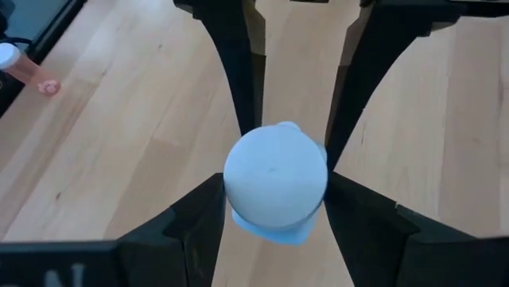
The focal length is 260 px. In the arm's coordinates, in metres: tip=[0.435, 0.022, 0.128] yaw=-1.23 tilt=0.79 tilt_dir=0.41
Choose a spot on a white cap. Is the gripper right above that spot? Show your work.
White cap: pixel (274, 174)
Where the gripper would land: (278, 186)
Gap right in the image ≈ -0.003 m
Gap up in the image ≈ -0.001 m
Image right, in the arm's axes = (cos(yaw), sin(yaw)) = (cos(-1.23), sin(-1.23)) = (0.334, -0.942)
Image up, in the arm's axes = (-sin(yaw), cos(yaw)) = (0.942, 0.334)
Move = gap right · image right + gap up · image up = -0.003 · (0.334, -0.942) + (-0.001) · (0.942, 0.334) = (-0.002, 0.002) m
Target = tip + move = (0.435, 0.022) + (-0.002, 0.002) = (0.433, 0.024) m
Distance to move = √((-0.002)² + 0.002²) = 0.003 m
Lined up (within 0.02 m)? 0.003 < 0.02, so yes
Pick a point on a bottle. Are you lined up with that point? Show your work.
Bottle: pixel (18, 66)
Where the gripper would land: (278, 186)
Gap right in the image ≈ -0.256 m
Gap up in the image ≈ 0.148 m
Image right, in the arm's axes = (cos(yaw), sin(yaw)) = (cos(-1.23), sin(-1.23)) = (0.334, -0.942)
Image up, in the arm's axes = (-sin(yaw), cos(yaw)) = (0.942, 0.334)
Move = gap right · image right + gap up · image up = -0.256 · (0.334, -0.942) + 0.148 · (0.942, 0.334) = (0.054, 0.291) m
Target = tip + move = (0.435, 0.022) + (0.054, 0.291) = (0.489, 0.313) m
Distance to move = √(0.054² + 0.291²) = 0.296 m
Lined up (within 0.02 m)? 0.296 ≥ 0.02, so no
